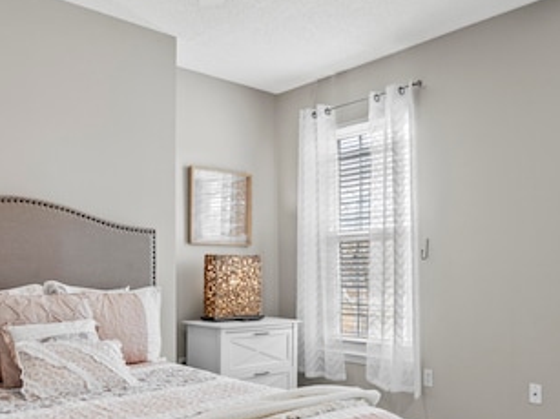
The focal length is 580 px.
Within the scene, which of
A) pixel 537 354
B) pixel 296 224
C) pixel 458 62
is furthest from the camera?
pixel 296 224

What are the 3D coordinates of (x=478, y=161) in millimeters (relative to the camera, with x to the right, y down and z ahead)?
(1214, -283, 3597)

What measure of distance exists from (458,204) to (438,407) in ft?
4.28

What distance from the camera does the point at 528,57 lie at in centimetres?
342

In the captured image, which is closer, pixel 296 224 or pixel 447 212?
pixel 447 212

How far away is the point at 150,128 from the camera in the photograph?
3.74 m

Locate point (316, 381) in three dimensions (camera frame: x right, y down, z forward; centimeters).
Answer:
(28, 134, 439)

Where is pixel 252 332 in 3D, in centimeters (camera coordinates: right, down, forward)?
(-18, 83, 382)

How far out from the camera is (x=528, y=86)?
340 cm

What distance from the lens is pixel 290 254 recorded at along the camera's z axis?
15.7 feet

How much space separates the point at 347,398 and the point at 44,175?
217cm

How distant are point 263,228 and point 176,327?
125 centimetres

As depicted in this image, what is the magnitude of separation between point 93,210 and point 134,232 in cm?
26

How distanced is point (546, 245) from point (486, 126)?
81 cm

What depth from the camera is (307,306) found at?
173 inches

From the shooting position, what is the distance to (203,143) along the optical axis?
448 cm

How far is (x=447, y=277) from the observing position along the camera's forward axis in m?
3.67

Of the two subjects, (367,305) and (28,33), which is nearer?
(28,33)

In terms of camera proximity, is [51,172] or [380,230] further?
[380,230]

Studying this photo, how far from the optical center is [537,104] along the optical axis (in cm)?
336

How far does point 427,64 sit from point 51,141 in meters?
2.39

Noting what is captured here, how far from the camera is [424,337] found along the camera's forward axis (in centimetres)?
376

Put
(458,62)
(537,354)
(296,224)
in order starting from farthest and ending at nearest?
(296,224)
(458,62)
(537,354)
